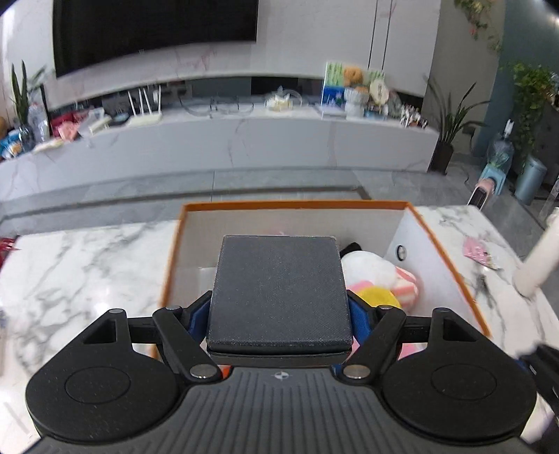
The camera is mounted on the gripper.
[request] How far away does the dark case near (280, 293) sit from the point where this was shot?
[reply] The depth at the dark case near (280, 293) is 11.3cm.
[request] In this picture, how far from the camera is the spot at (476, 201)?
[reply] The spot at (476, 201) appears at a camera distance of 107.2cm.
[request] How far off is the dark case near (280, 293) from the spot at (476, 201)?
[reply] The direct distance between the spot at (476, 201) and the dark case near (280, 293) works out to 143.0cm.
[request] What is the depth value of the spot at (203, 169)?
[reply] In camera coordinates, the spot at (203, 169) has a depth of 130.3cm.
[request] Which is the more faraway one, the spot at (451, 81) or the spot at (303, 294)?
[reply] Of the spot at (451, 81) and the spot at (303, 294), the one farther from the camera is the spot at (451, 81).
